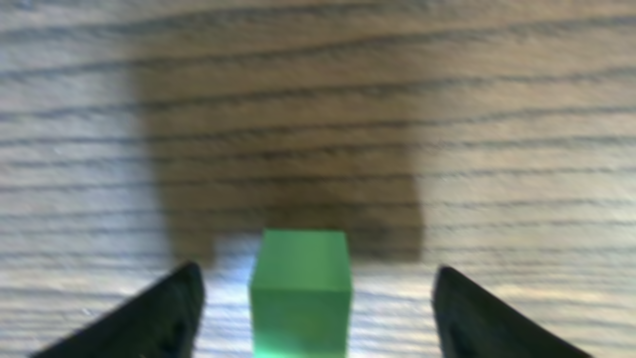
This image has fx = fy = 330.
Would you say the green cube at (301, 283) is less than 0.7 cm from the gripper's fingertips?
No

